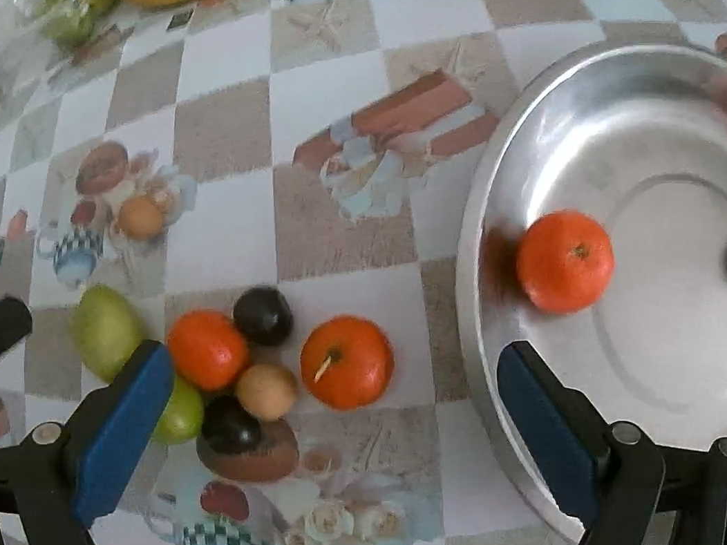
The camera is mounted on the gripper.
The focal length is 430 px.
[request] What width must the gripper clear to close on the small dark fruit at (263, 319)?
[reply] About 0.9 inches across.
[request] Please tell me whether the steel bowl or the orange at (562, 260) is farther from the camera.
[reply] The steel bowl is further.
